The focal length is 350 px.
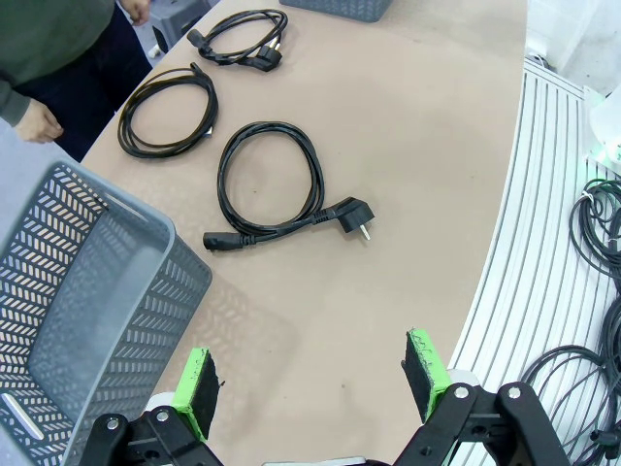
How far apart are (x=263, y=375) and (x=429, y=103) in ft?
1.375

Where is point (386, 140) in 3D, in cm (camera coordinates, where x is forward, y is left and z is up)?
(44.3, -10.0, 12.8)

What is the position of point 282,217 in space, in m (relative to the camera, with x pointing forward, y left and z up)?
(0.418, 0.033, 0.024)

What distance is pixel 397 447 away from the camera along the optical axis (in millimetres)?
323

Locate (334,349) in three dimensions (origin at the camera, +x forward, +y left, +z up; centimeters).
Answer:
(36.3, -2.6, -12.0)

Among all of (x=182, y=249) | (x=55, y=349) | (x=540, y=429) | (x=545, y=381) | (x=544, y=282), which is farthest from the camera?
(x=544, y=282)

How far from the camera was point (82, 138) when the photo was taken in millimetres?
765

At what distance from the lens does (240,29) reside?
546mm

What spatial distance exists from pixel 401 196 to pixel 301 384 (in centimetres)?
24.7

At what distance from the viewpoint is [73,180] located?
0.357 metres

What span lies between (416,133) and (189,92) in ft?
1.148

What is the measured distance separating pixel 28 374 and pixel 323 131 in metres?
0.548

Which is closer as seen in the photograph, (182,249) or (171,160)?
(182,249)

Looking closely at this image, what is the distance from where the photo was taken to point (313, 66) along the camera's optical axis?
0.498m

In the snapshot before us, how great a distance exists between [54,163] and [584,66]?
1.269 m

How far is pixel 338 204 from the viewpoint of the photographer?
0.393m

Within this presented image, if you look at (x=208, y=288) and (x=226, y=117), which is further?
(x=226, y=117)

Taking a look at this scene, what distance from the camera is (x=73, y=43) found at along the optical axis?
535 millimetres

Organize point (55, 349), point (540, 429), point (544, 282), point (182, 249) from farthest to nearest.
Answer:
point (544, 282) → point (55, 349) → point (182, 249) → point (540, 429)

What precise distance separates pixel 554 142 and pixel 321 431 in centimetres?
68.8

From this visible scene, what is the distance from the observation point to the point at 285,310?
381mm

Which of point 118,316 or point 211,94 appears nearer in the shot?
point 118,316

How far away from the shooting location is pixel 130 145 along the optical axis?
46.4 cm
